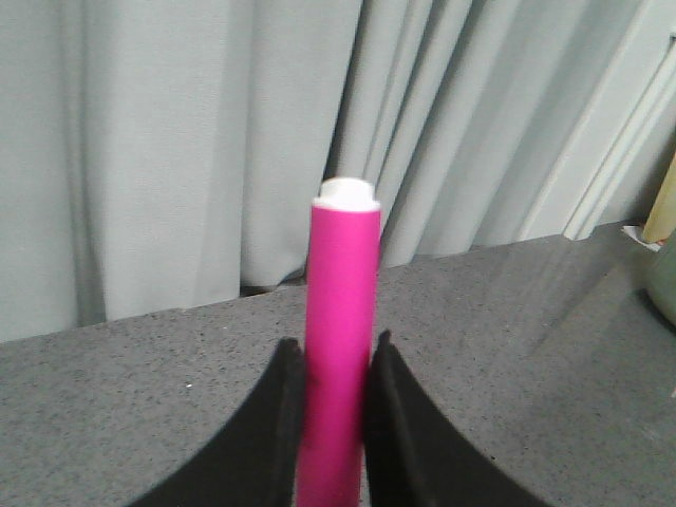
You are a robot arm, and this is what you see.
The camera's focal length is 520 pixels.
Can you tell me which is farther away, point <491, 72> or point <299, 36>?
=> Point <491, 72>
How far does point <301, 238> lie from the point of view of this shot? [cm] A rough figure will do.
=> 58 cm
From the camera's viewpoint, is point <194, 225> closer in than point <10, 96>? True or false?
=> False
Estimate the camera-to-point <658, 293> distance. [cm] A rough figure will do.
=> 74 cm
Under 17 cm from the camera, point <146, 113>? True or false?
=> False
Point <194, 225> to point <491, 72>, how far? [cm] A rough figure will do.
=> 38 cm
